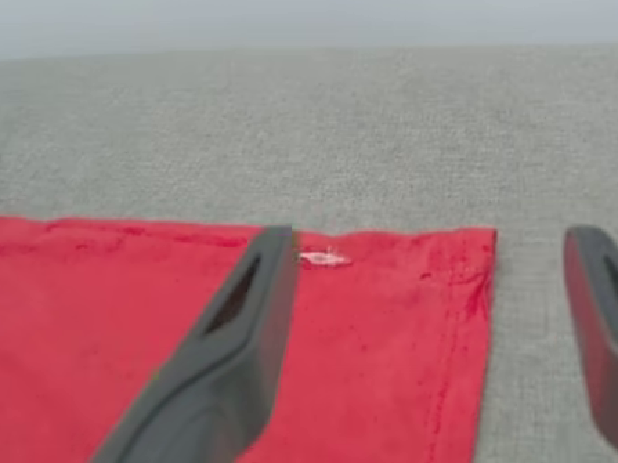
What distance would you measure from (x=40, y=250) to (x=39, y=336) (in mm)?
54

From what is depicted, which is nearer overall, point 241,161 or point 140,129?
point 241,161

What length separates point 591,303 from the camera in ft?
0.284

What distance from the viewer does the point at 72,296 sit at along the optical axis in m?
0.315

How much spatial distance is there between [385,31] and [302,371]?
1.397ft

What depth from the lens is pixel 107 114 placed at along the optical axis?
17.42 inches

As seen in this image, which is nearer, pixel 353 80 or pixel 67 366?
pixel 67 366

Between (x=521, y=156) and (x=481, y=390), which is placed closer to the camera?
(x=481, y=390)

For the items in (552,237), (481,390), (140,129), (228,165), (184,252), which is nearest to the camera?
(481,390)

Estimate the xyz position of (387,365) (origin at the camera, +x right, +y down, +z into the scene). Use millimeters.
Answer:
(29, 49, 251)

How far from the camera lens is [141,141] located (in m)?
0.407

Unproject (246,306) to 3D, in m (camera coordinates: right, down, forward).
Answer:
(-0.008, 0.010, 0.092)

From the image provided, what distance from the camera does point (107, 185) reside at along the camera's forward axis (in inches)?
14.83

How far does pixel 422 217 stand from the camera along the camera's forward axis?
1.008ft

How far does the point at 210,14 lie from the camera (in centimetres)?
64.9

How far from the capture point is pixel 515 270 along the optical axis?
10.74 inches

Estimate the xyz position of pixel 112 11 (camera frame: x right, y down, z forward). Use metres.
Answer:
(-0.186, -0.212, 0.680)

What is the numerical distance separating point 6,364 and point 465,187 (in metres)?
0.209

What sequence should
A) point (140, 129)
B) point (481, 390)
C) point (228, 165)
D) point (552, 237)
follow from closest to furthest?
point (481, 390)
point (552, 237)
point (228, 165)
point (140, 129)

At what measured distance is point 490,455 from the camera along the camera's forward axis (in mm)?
222

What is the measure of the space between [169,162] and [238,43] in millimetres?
313

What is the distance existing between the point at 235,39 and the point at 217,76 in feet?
0.705
